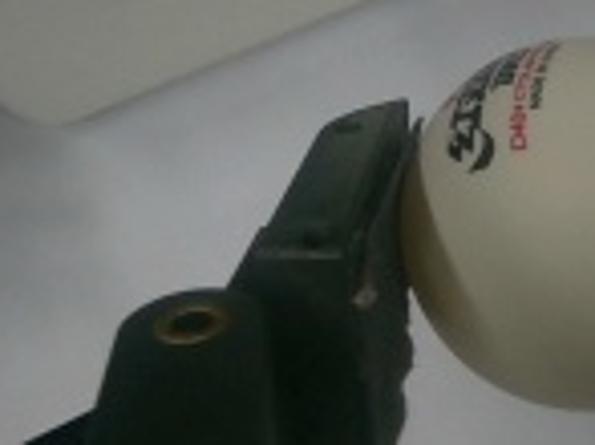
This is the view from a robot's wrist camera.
- What is the depth value of the point at x=66, y=22? I need it in cm.
- ~24.5 cm.
- Estimate how far the point at x=418, y=418 lies from the point at x=277, y=6 in the physical scene. I need it in cm.
- ~13.6 cm.
- Not the pixel distance, the real one: how far is the point at x=422, y=402 from the point at x=293, y=159? I need it in cm.
- ~8.9 cm.
- please estimate depth for the point at x=293, y=159
I need it in cm.
- ~30.0 cm.
- Q: distance between the point at x=14, y=86 and the point at x=66, y=22? I need it in cm.
- ~3.3 cm.
- At what distance from the camera does the point at x=418, y=418 appear? I need it in cm.
- ~27.4 cm.
- Depth reading at the point at x=277, y=6? I need it in cm.
- ~28.1 cm.
- depth from camera for the point at x=422, y=402
I need it in cm.
- ~27.5 cm.
